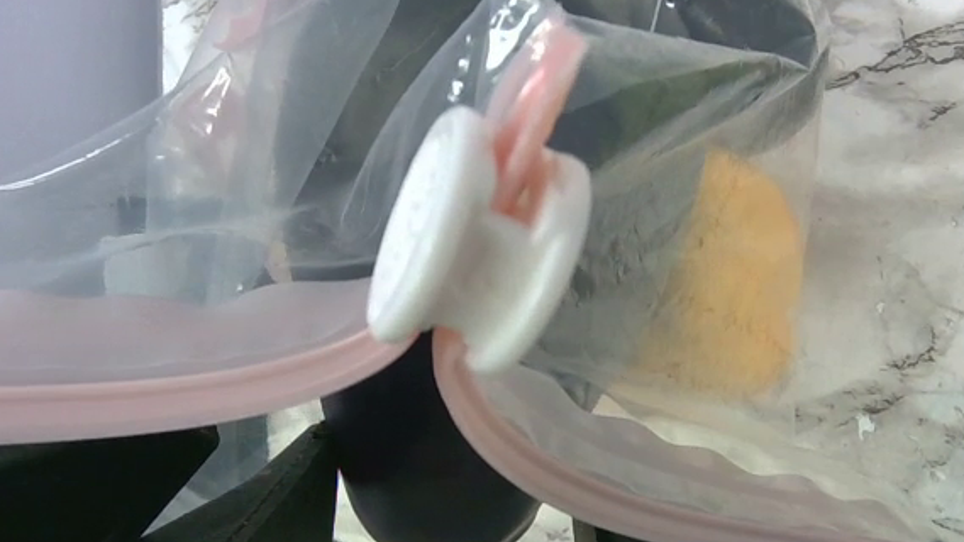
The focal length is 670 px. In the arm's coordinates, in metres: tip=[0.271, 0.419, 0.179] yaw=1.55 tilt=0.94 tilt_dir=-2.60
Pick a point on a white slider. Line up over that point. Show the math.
White slider: at (475, 273)
Where the gripper would land: (467, 442)
Gap right in the image ≈ 0.047 m
Gap up in the image ≈ 0.037 m
Image right, in the arm's axes = (cos(yaw), sin(yaw)) = (cos(1.55), sin(1.55)) = (0.021, 1.000)
Image up, in the arm's axes = (-sin(yaw), cos(yaw)) = (-1.000, 0.021)
Move = gap right · image right + gap up · image up = 0.047 · (0.021, 1.000) + 0.037 · (-1.000, 0.021) = (-0.036, 0.048) m
Goal = tip + move = (0.271, 0.419) + (-0.036, 0.048) = (0.235, 0.467) m
Length of the move = √((-0.036)² + 0.048²) = 0.060 m
Already lined up (within 0.02 m)? 0.060 ≥ 0.02, so no
